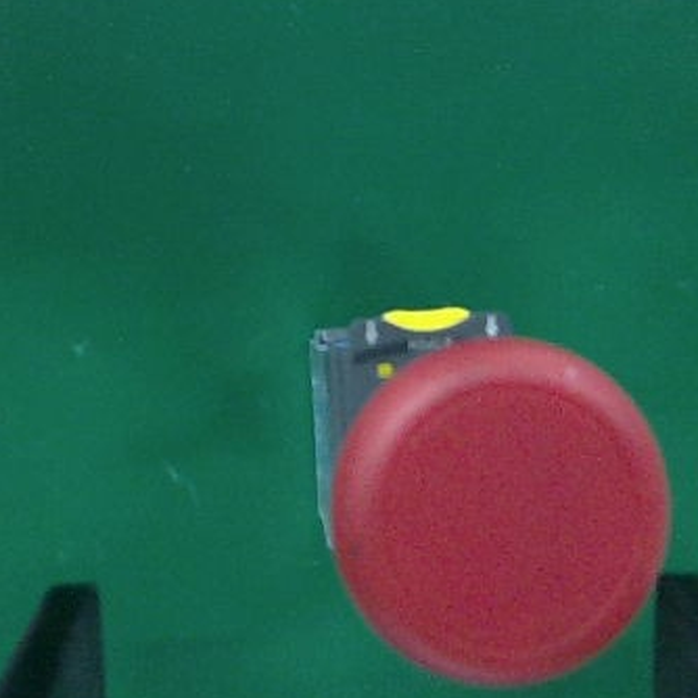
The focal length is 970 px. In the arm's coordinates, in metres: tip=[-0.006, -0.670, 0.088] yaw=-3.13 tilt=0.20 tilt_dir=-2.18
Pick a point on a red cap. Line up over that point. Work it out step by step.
Red cap: at (500, 510)
Spot straight below the gripper: (372, 607)
Offset right in the picture ≈ 0.013 m
Offset up in the picture ≈ 0.021 m
Picture right, in the arm's axes = (cos(yaw), sin(yaw)) = (cos(-3.13), sin(-3.13)) = (-1.000, -0.012)
Picture up, in the arm's axes = (-sin(yaw), cos(yaw)) = (0.012, -1.000)
Move = offset right · picture right + offset up · picture up = 0.013 · (-1.000, -0.012) + 0.021 · (0.012, -1.000) = (-0.013, -0.021) m
Target = tip + move = (-0.006, -0.670) + (-0.013, -0.021) = (-0.019, -0.691) m
Distance to move = √((-0.013)² + (-0.021)²) = 0.025 m
Lined up before the move (within 0.02 m)? 0.025 ≥ 0.02, so no
